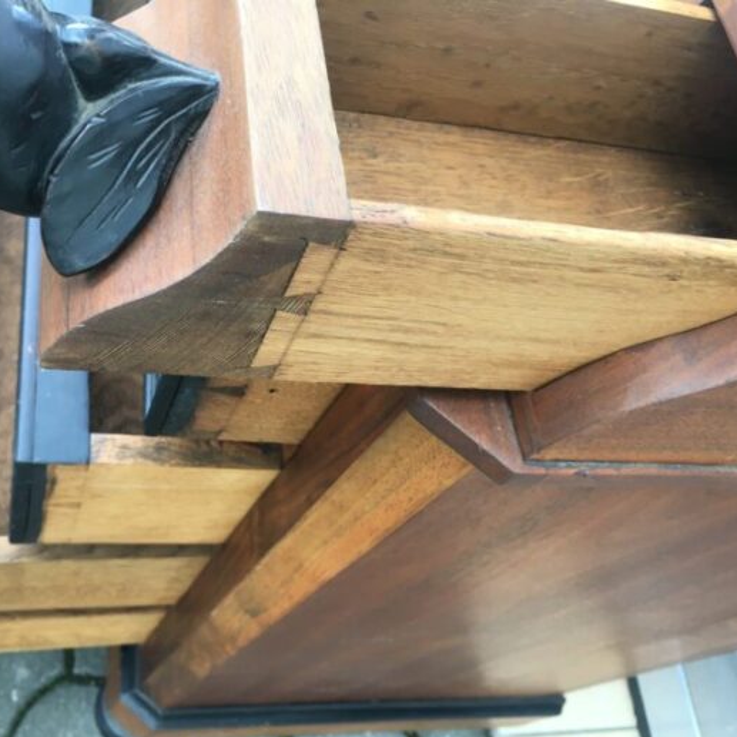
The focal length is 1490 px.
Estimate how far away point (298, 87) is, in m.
0.797
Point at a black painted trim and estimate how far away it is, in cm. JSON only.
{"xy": [305, 712], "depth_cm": 162.2}
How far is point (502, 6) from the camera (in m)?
0.944
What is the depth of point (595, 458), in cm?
96.6
